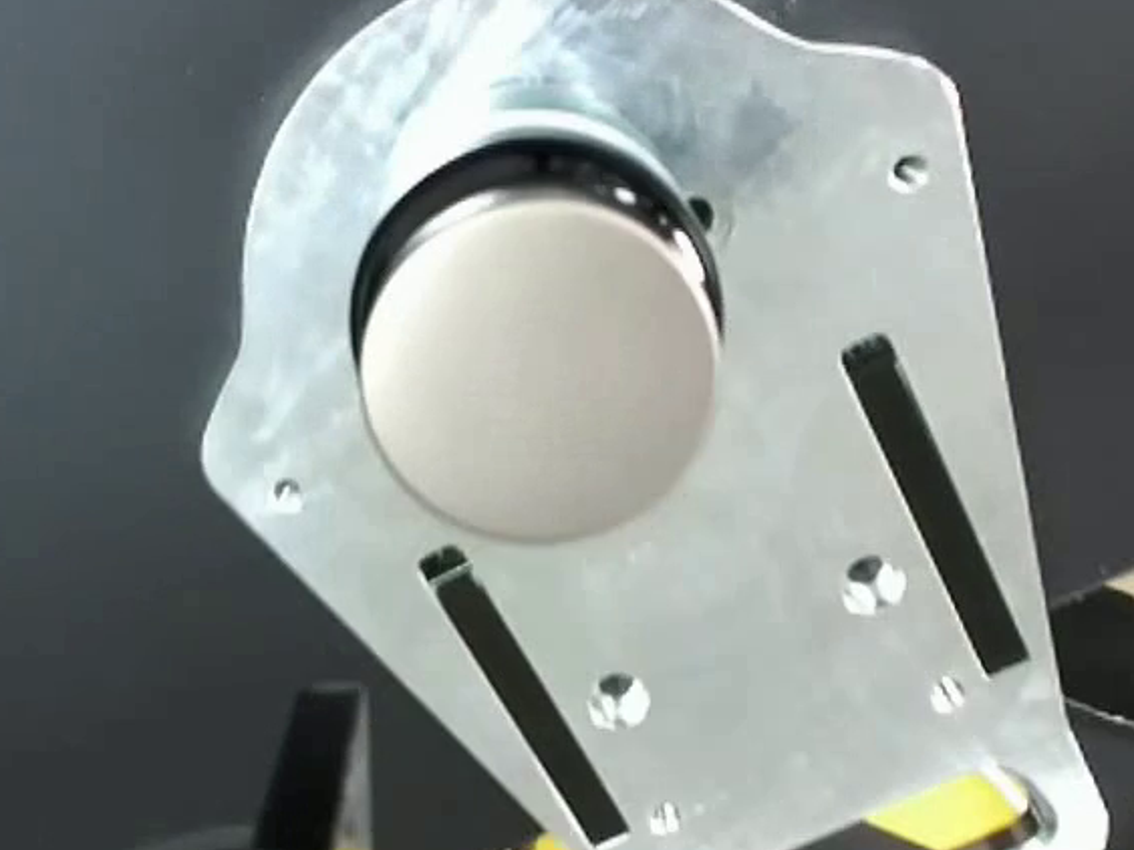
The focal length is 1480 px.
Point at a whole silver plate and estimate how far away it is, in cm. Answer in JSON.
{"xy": [788, 127], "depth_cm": 31.5}
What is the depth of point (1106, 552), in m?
0.376
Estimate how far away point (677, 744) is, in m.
0.384
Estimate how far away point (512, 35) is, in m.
0.307
